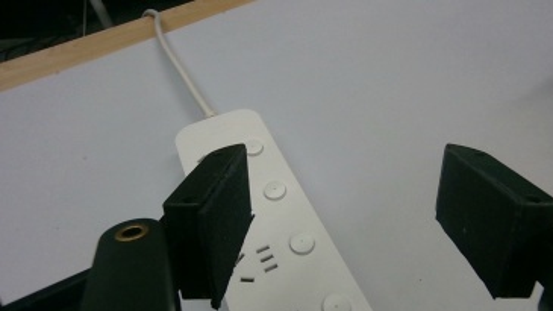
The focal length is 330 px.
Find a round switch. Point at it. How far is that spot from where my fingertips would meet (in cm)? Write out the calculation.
Where the fingertips would meet: at (335, 167), depth ≈ 10.8 cm
Round switch: at (335, 307), depth ≈ 17.3 cm
Ahead = object depth − fingertip depth = 17.3 − 10.8 = 6.5 cm
Right of the fingertips ≈ 0.3 cm
Down from the fingertips ≈ 7.0 cm
Distance = √(ahead² + right² + down²) = √(6.5² + 0.3² + 7.0²) = 9.6 cm
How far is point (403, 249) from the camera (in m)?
0.226
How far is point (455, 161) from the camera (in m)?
0.098
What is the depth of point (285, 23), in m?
0.413
